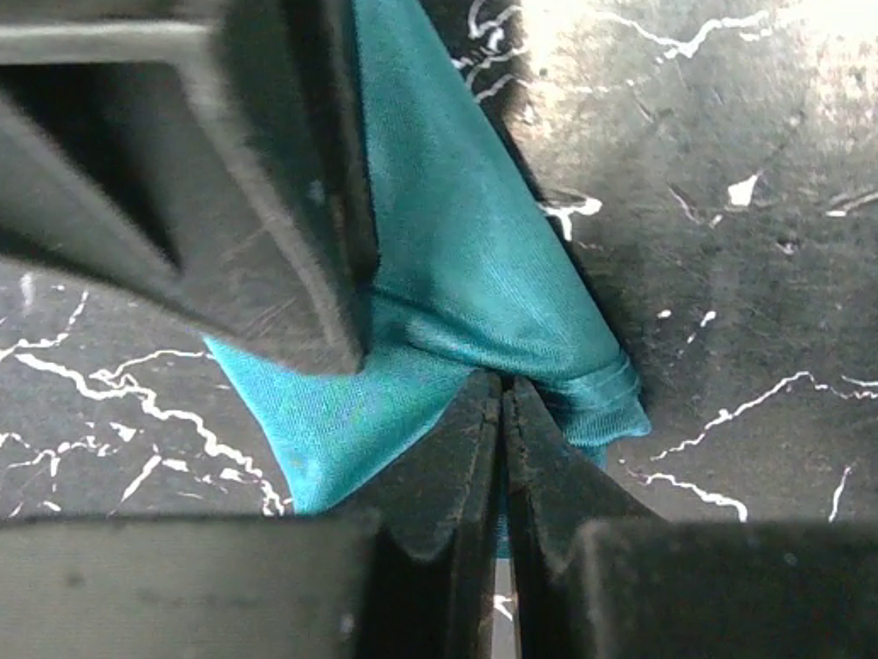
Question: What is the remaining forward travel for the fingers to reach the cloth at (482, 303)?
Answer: 0.01 m

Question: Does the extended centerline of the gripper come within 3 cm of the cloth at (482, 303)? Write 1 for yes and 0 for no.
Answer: 1

